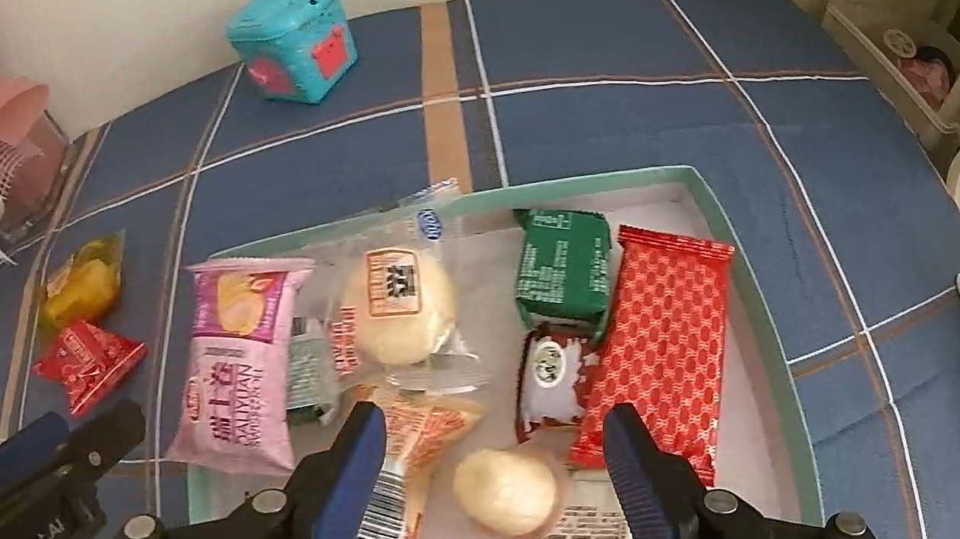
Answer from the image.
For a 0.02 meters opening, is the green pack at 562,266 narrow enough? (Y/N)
N
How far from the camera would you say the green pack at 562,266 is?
The green pack at 562,266 has a depth from the camera of 21.2 centimeters.
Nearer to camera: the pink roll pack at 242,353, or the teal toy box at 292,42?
Measured from the camera, the closer of the pink roll pack at 242,353 and the teal toy box at 292,42 is the pink roll pack.
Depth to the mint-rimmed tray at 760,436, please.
In this image, the depth of the mint-rimmed tray at 760,436 is roughly 19.7 centimeters.
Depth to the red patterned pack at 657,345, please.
The z-distance from the camera to the red patterned pack at 657,345 is 19.2 centimeters.
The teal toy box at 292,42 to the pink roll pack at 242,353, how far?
The distance from the teal toy box at 292,42 to the pink roll pack at 242,353 is 24.1 centimeters.
